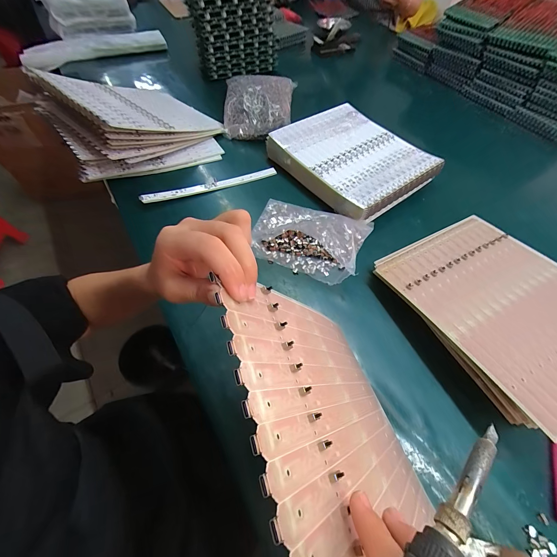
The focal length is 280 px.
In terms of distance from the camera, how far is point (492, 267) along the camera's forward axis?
0.450 metres

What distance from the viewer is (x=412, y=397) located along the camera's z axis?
0.391 metres

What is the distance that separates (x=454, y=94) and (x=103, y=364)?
4.801 ft

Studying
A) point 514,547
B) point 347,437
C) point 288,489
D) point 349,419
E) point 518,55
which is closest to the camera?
point 288,489

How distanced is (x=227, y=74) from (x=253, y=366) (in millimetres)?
989

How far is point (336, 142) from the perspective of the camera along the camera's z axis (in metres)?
0.619

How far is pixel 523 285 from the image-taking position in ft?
1.400

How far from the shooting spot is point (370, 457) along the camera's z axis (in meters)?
0.236

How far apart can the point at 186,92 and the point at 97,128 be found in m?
0.545

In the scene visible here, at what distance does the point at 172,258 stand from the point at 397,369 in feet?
1.174

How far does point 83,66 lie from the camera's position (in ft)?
3.109

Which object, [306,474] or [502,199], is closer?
[306,474]

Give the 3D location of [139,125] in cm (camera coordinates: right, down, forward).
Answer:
(-27.2, -29.9, 54.7)

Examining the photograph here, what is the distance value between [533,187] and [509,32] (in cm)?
43.6

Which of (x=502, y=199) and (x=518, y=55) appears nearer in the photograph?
(x=518, y=55)

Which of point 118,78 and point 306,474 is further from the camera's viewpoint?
point 118,78

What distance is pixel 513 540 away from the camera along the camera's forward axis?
30.5 cm

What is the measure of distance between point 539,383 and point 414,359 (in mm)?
139

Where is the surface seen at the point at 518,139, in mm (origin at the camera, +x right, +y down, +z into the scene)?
(714, -416, 835)

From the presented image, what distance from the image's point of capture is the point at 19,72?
1516mm

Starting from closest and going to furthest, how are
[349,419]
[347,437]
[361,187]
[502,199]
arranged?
[347,437] → [349,419] → [361,187] → [502,199]

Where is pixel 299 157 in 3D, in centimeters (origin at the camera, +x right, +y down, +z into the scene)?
(4.6, -26.0, 60.2)

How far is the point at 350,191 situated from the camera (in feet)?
1.744
